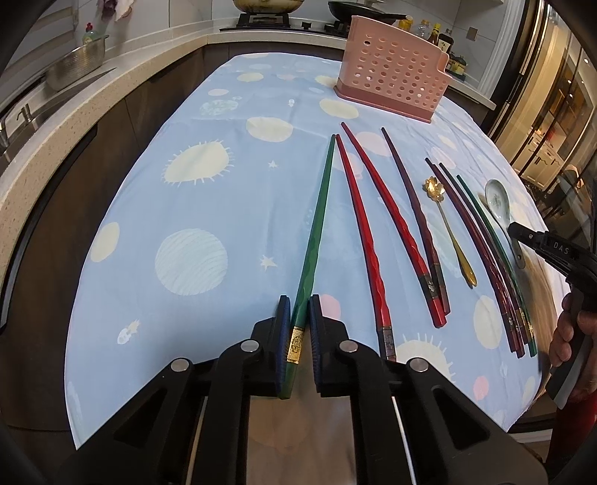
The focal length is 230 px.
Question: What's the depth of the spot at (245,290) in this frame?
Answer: 12.9 cm

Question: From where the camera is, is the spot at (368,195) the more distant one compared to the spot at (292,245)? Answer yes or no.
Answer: Yes

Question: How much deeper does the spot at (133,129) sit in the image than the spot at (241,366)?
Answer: 25.0 cm

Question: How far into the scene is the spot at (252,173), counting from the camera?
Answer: 18.1 cm

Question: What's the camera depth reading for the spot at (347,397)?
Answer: 10.1 cm

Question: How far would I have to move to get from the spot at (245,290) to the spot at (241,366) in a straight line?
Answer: 6.7 cm

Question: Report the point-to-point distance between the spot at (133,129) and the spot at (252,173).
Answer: 34.6 cm

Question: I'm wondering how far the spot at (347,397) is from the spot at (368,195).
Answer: 15.3 cm

